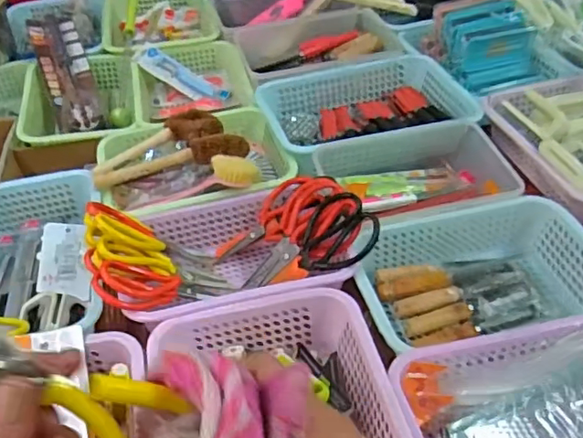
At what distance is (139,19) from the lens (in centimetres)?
136.4

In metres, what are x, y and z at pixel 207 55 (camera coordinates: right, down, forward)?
(-0.177, -0.340, 1.231)

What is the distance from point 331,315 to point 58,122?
66.8 centimetres

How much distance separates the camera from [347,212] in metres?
0.749

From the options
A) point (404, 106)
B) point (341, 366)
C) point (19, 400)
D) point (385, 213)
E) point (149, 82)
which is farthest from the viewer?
point (149, 82)

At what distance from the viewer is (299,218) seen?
79.1 cm

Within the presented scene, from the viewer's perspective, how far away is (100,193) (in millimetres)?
855

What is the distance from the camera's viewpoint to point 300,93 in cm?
109.7

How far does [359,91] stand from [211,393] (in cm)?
97.3

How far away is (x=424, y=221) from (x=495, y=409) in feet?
0.902

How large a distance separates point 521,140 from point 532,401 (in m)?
0.463

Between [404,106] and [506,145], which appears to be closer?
[506,145]

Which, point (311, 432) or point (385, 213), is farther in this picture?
point (385, 213)

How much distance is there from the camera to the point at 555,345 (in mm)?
639

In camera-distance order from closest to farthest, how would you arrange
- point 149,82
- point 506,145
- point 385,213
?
point 385,213
point 506,145
point 149,82

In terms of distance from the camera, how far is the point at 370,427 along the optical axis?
0.602 metres

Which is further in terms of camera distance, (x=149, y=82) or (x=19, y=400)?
(x=149, y=82)

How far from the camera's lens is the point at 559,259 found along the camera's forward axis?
2.568 feet

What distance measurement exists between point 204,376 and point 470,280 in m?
0.630

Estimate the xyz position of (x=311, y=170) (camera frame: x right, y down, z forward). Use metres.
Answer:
(0.029, -0.072, 0.889)

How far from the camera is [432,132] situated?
952 millimetres

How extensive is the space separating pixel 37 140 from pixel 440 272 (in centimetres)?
72.3

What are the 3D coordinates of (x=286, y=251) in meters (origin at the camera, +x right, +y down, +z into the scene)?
(-0.008, 0.044, 0.775)
